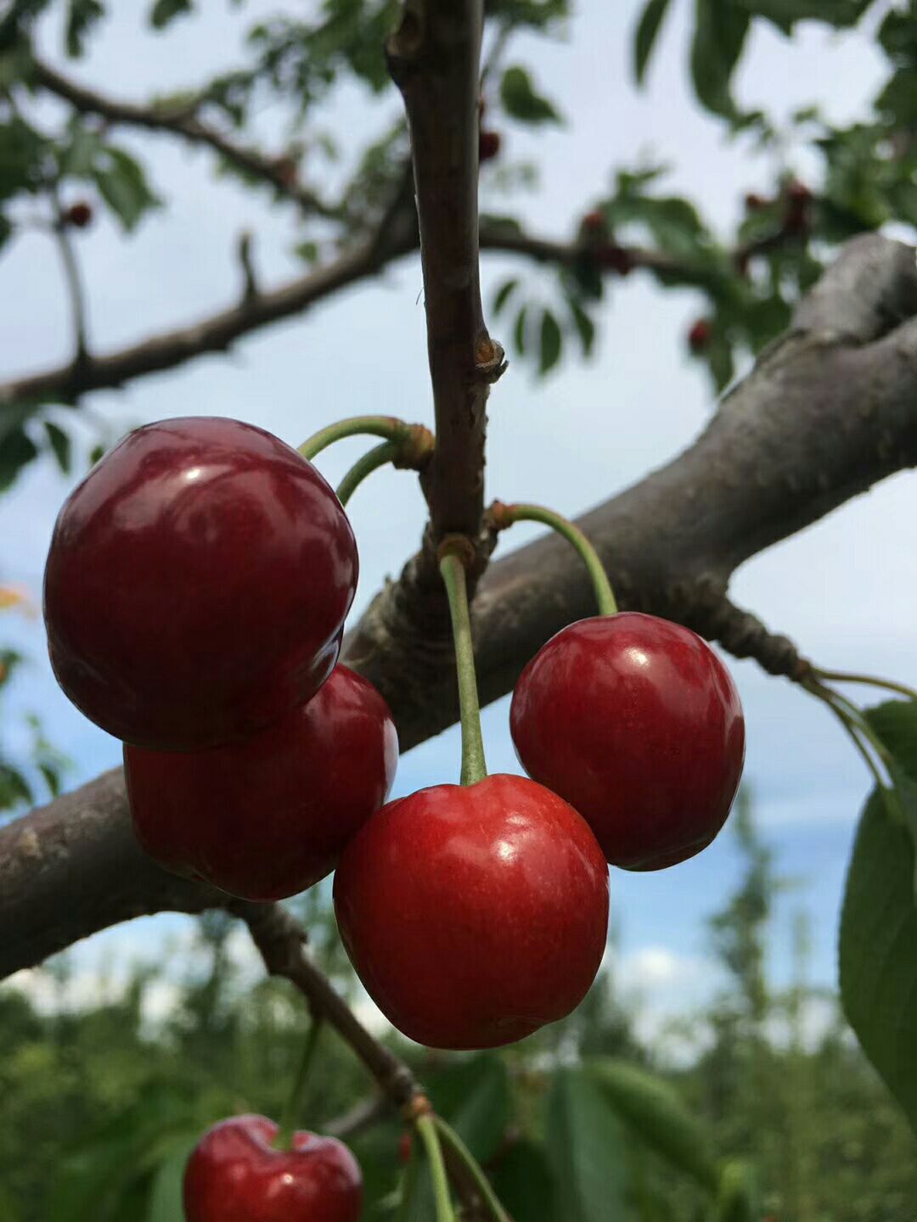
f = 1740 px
[request] The green stem at (464, 669): more than 2.9 inches from the lens or not?
[reply] yes
[request] Find the real distance, not the image one, between pixel (268, 613) and the green stem at (464, 669).
[reply] roughly 1.0 inches
[request] For this image, determine the depth of the green leaf at (657, 1117).
[reply] roughly 10.4 inches
[request] Which lies at a shorter distance from the camera: pixel (94, 799) or pixel (132, 536)?
[reply] pixel (132, 536)
[request] Distance from camera to the bright red cherry at (196, 583): does it exceed 8 inches?
[reply] no
[request] Pixel (268, 613) is less than 8 inches from camera, true?
[reply] yes
[request] Less than 10 inches between the lens and pixel (640, 666)?
[reply] yes
